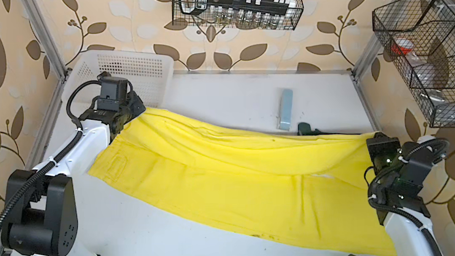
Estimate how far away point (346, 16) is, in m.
1.071
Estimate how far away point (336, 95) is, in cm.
116.8
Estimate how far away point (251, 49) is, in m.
1.176
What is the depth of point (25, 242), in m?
0.459
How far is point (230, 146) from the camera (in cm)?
92.1
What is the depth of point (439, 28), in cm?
81.8
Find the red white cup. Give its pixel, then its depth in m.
(401, 46), 0.825 m
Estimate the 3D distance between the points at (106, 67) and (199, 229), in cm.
68.8
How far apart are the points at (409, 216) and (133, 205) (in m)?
0.668
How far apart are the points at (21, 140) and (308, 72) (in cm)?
106.4
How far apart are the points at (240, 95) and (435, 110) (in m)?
0.621
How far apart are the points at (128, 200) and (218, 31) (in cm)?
64.7
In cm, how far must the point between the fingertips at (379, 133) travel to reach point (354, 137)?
5.9
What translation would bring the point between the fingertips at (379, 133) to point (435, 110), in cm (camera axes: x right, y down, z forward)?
1.2, -6.6, -17.3
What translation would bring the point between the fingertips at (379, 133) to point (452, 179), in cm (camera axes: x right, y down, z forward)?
19.7, 12.3, 0.5
